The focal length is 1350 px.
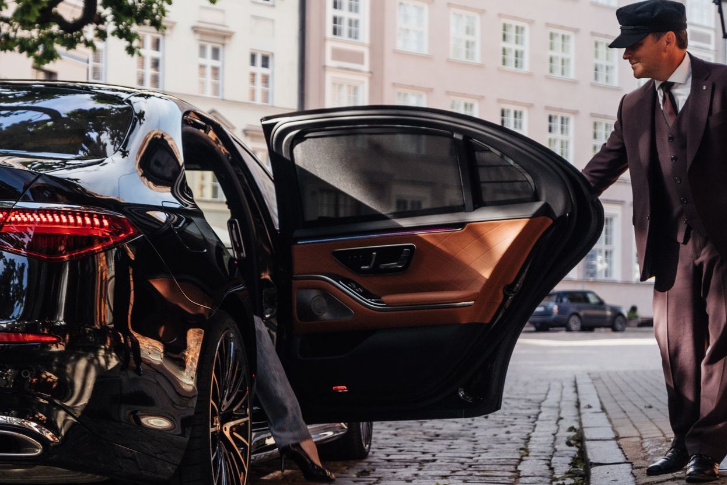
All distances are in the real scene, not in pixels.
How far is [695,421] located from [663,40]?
159 centimetres

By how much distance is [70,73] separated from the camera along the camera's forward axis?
120ft

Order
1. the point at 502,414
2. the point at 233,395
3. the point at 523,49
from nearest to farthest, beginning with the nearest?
the point at 233,395
the point at 502,414
the point at 523,49

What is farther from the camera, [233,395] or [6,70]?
[6,70]

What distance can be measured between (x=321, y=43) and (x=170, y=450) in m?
45.2

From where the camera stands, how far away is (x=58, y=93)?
515 cm

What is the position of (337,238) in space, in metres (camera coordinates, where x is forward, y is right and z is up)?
(5.93, -0.11, 0.02)

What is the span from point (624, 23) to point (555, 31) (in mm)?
53029

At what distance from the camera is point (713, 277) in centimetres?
557

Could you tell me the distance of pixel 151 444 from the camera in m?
4.46

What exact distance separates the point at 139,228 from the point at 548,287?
2040 mm

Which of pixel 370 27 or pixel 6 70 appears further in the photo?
pixel 370 27

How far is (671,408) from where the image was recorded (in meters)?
5.79

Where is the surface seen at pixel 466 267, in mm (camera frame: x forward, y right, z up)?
(5756, 436, -107)

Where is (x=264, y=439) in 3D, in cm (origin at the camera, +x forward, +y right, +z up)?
(578, -42, -84)

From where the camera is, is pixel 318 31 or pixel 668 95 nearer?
pixel 668 95

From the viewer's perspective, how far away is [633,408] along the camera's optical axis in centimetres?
1044

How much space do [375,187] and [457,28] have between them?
1944 inches

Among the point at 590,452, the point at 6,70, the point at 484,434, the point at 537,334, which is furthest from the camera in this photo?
the point at 537,334

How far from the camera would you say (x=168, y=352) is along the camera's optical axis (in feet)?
14.9

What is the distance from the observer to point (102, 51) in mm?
42919

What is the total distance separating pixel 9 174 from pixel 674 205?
9.27ft

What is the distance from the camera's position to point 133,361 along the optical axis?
435 centimetres
